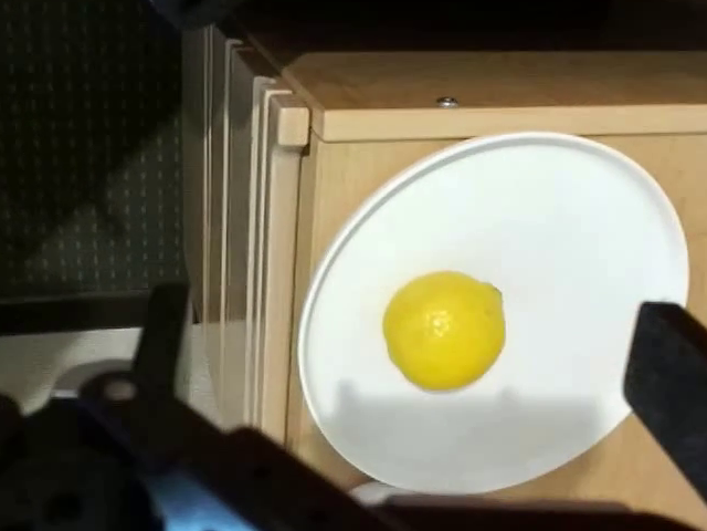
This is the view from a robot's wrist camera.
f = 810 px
Tell me: the point at column 103, row 508 or the plate at pixel column 558, row 235, which is nearer the camera? Reply in plain English. Comparing how far the point at column 103, row 508 and the plate at pixel column 558, row 235 are from the camera, the nearer is the point at column 103, row 508.
Between the point at column 99, row 160 and the lemon at pixel column 443, row 331, which is further from where the shot was taken? Reply in plain English. Of the lemon at pixel column 443, row 331 and the point at column 99, row 160, the one sitting further away is the point at column 99, row 160.
What's the distance to the point at column 238, row 271 from the camera position? Reply in plain English. In this image, the depth of the point at column 238, row 271 is roughly 650 millimetres.
Compared with the point at column 239, row 263, is the point at column 34, row 176 farther from the camera? yep
the point at column 380, row 388 vs the point at column 151, row 269, which is further away
Reply in plain English. Of the point at column 380, row 388 and the point at column 151, row 269, the one farther from the camera is the point at column 151, row 269.
